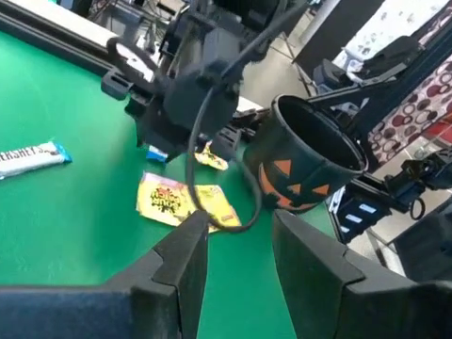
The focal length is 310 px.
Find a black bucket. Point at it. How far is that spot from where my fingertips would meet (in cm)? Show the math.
Where the fingertips would meet: at (244, 225), depth ≈ 11.0 cm
Black bucket: at (304, 159), depth ≈ 40.6 cm
Forward = object depth - fingertip depth = 40.6 - 11.0 = 29.6 cm
Right of the fingertips ≈ 10.8 cm
Down from the fingertips ≈ -3.6 cm
Total distance = √(forward² + right² + down²) = √(29.6² + 10.8² + (-3.6)²) = 31.7 cm
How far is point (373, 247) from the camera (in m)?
2.285
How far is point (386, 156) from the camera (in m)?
2.585
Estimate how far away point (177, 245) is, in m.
0.076
